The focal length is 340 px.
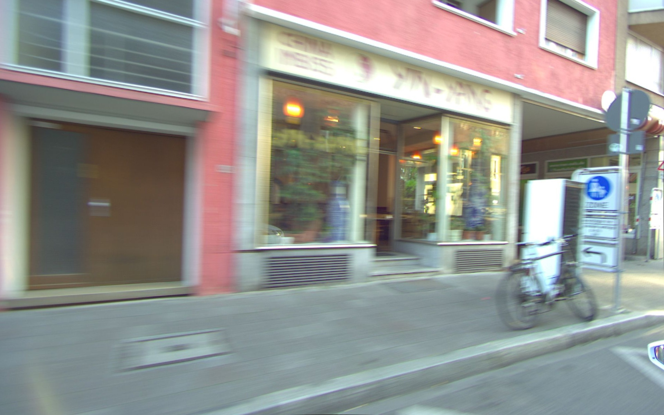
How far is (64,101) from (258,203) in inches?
101

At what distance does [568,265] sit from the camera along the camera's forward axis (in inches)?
180

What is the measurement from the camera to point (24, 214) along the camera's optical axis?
411 cm

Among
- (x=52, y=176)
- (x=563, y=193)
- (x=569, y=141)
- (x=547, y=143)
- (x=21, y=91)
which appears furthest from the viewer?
(x=547, y=143)

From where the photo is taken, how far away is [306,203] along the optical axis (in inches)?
223

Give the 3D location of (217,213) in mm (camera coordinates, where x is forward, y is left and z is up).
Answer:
(4825, 1668, -42)

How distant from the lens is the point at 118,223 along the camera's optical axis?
4.52 m

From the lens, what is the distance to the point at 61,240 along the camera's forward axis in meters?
4.25

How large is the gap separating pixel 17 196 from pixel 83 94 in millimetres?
1503

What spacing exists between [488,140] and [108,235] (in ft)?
23.6

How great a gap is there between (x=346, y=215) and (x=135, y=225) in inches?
130

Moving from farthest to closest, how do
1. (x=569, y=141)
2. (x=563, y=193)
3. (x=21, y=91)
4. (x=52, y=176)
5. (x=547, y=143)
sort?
(x=547, y=143) > (x=569, y=141) > (x=563, y=193) > (x=52, y=176) > (x=21, y=91)

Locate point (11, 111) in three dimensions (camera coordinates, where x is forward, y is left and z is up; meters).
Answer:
(3.90, 3.71, 1.08)

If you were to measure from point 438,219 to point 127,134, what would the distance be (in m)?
5.59

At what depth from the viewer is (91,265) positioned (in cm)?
438

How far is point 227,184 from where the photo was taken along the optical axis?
492 cm

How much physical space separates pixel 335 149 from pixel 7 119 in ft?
13.8

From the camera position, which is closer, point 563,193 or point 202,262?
point 202,262

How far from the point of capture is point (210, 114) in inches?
187

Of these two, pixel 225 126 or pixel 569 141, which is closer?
pixel 225 126

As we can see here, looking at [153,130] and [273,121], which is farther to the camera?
[273,121]

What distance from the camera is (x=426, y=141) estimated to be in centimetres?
991

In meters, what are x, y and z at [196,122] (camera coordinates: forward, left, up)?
(4.53, 1.84, 1.11)
